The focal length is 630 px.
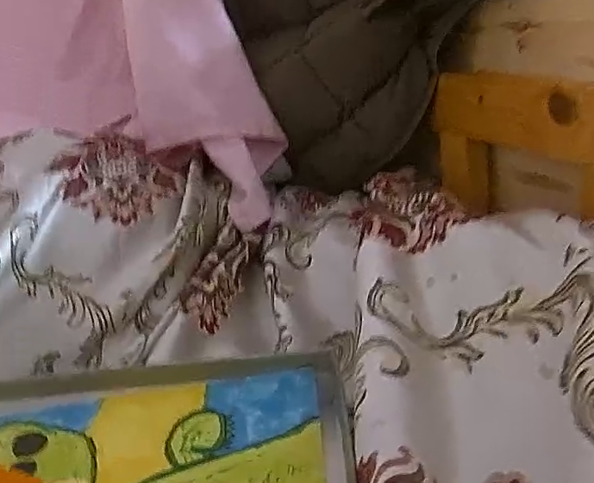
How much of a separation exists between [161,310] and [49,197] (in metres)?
0.146

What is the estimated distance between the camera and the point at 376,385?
30.4 centimetres

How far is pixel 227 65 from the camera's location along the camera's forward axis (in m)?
0.636

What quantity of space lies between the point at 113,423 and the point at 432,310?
0.205 m

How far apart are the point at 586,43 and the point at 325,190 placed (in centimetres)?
30.8

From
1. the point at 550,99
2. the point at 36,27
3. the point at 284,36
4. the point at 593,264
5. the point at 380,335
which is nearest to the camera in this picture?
the point at 593,264

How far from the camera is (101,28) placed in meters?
0.872

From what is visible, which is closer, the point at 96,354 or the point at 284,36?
the point at 96,354

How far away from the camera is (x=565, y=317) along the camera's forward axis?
0.982 feet

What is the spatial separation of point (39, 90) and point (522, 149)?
0.659 metres

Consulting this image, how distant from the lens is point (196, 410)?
1.222 ft

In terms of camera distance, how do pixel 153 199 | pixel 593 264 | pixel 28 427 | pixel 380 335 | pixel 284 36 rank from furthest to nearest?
pixel 284 36 → pixel 153 199 → pixel 28 427 → pixel 380 335 → pixel 593 264

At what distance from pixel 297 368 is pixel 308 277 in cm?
15.2

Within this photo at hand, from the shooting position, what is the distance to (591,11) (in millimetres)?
431

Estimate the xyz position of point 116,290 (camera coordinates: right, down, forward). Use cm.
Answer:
(-14.2, 3.7, 49.1)

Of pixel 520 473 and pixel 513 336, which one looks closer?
pixel 520 473

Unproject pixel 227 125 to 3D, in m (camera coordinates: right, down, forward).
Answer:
(-0.067, -0.117, 0.632)

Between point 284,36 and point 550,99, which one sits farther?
point 284,36

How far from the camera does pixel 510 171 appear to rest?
1.749 ft

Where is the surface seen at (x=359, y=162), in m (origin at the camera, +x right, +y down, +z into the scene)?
(0.062, -0.079, 0.631)

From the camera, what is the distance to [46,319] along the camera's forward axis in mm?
465

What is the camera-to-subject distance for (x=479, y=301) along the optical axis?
0.347 meters
